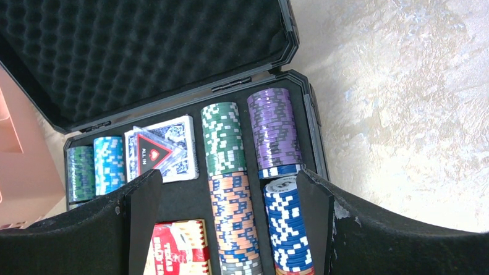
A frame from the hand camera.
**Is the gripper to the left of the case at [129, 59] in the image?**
No.

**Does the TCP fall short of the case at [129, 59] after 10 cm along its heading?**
Yes.

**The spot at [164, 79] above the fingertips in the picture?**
Yes.

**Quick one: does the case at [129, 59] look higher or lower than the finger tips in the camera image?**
Higher.

